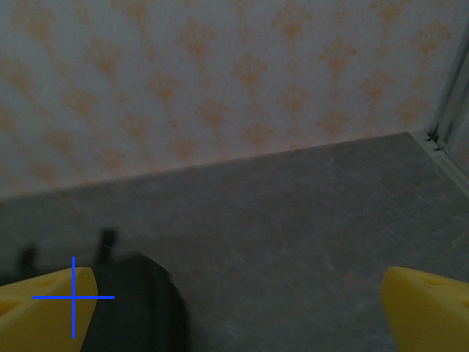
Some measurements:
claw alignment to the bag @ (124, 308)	Left: 4.0 inches, down: 5.9 inches.
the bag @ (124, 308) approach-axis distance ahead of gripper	4.3 inches.
